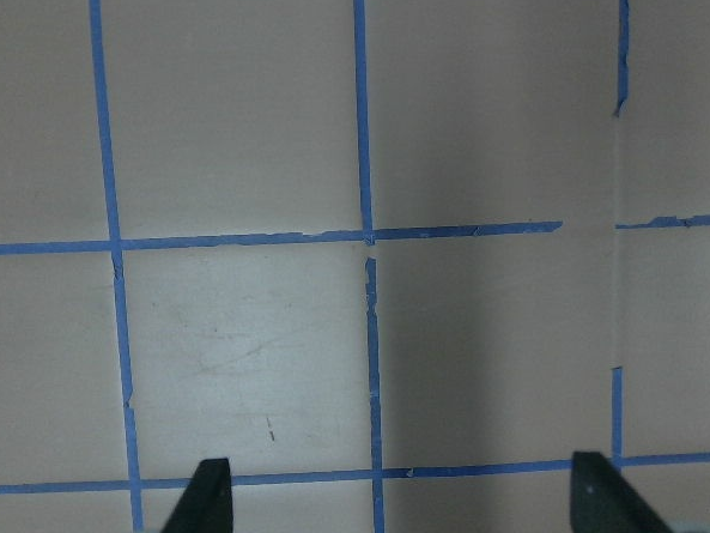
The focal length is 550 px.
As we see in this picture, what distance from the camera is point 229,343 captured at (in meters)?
0.54

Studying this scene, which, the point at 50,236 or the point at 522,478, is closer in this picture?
the point at 50,236

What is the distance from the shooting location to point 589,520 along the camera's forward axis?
0.13 m

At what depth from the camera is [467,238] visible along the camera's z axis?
0.53 m

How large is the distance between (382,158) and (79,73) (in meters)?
0.29

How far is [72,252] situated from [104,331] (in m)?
0.08

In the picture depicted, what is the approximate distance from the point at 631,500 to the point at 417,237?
0.42 m

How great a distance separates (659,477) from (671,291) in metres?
0.19

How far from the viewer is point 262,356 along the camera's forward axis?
539 mm

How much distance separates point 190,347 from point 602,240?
41.0 cm

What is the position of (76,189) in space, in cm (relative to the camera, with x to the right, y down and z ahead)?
(-26.1, -7.2, 51.8)

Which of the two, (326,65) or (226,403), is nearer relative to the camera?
(326,65)

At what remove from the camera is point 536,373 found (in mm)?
545

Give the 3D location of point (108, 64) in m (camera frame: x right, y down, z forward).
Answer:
(-0.226, -0.185, 0.506)

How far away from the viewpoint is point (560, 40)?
0.51m

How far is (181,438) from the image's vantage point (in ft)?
1.79

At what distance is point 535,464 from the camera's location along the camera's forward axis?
55.5cm

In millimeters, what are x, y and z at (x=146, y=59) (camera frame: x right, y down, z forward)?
(-191, -190, 506)

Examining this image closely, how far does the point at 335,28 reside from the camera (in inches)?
19.92

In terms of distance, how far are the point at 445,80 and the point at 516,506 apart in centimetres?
42.4
